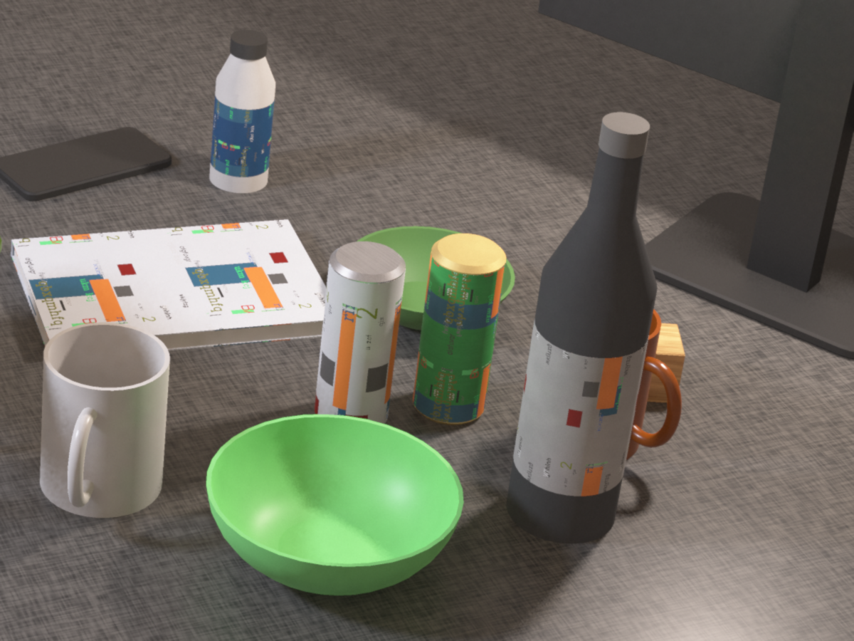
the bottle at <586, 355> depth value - 1.6 m
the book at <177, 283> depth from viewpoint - 1.8 m
